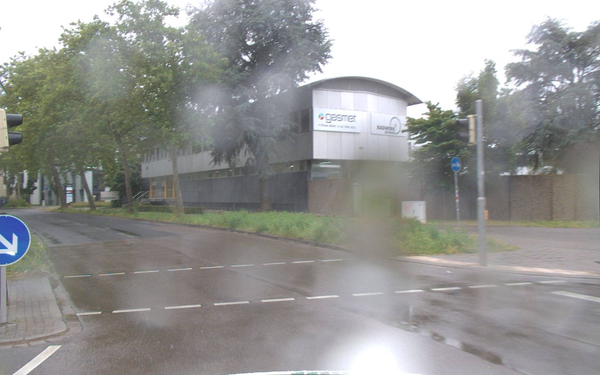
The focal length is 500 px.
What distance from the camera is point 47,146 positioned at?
635cm

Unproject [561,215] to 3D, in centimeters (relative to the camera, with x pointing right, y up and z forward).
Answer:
(1331, -151, 2615)

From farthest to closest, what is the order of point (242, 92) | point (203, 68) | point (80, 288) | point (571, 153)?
point (571, 153)
point (242, 92)
point (203, 68)
point (80, 288)

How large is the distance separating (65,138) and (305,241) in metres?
9.76

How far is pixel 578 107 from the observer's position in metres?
47.4

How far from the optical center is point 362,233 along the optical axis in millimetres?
13997

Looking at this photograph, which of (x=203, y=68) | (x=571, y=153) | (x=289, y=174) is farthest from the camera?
(x=571, y=153)

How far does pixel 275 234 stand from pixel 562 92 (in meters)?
39.3

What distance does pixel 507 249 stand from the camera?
13239 millimetres

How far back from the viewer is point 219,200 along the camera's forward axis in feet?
163

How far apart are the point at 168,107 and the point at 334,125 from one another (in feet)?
41.6

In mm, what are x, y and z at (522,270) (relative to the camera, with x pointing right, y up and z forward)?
(4199, -1587, 9739)

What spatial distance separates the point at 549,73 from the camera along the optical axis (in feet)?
165

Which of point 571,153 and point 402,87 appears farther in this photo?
point 571,153

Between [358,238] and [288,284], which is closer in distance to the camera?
[288,284]

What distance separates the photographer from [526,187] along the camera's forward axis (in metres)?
26.9

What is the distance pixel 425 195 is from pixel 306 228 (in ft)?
52.0

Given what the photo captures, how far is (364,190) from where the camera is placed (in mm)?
33288

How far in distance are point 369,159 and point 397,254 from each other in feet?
83.8

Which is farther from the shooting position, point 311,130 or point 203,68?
point 311,130

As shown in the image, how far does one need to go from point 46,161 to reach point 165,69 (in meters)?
21.2

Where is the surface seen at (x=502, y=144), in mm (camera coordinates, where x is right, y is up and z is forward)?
(9738, 1871, 24865)

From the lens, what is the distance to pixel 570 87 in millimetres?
45962
